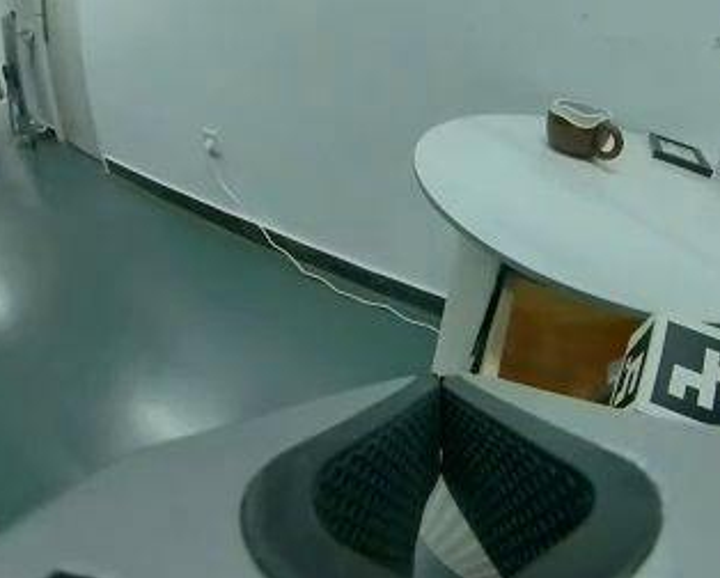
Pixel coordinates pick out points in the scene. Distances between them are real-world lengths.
The distance separating the point at (489, 464) and the point at (464, 443) is roughly 0.4 inches.
Out of the point at (127, 356) and the point at (478, 287), closest to the camera is the point at (478, 287).
The distance from the camera to the point at (223, 37) is 38.0 inches.
From the viewpoint of this photo, the point at (464, 443) is 3.6 inches away.
Measured point to point, the point at (127, 356) and the point at (478, 287) are 44.9 inches apart.
The point at (489, 464) has a depth from the camera of 3.2 inches.
